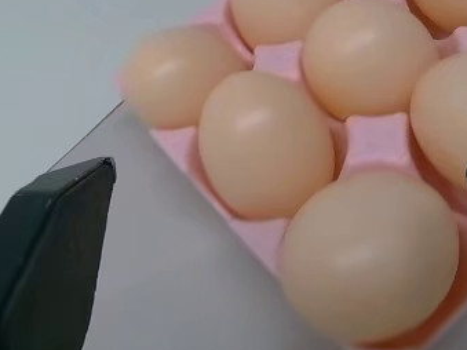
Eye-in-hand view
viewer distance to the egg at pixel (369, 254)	126 mm.
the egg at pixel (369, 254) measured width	46 mm.
